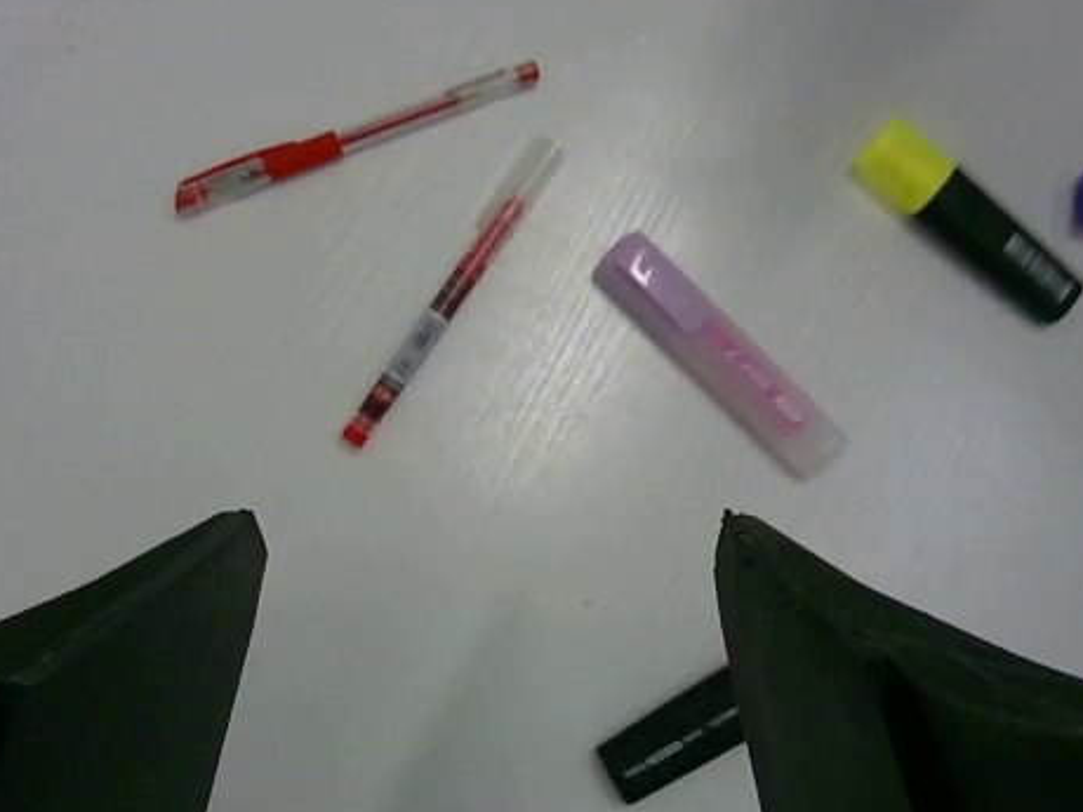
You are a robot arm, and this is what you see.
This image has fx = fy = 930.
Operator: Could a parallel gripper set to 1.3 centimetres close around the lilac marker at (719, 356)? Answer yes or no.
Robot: no
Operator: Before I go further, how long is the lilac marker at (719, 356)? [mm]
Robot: 119 millimetres
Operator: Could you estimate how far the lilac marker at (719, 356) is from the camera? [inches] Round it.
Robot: 14 inches
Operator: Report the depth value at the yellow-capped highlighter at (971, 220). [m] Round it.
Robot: 0.36 metres
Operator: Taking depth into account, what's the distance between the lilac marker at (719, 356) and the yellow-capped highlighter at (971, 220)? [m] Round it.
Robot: 0.12 metres
